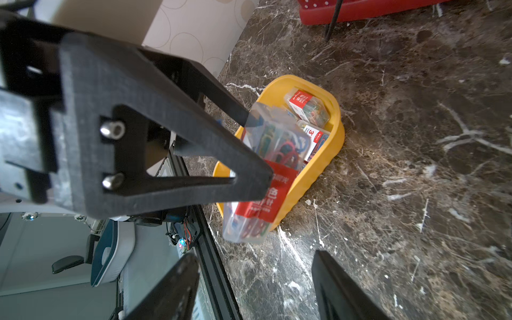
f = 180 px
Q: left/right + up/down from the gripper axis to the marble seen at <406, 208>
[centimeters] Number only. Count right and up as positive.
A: [17.1, -5.1]
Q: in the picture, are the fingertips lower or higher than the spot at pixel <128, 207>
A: lower
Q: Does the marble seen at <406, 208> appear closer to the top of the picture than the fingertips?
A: yes
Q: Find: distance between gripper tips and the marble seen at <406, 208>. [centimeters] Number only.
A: 20.4
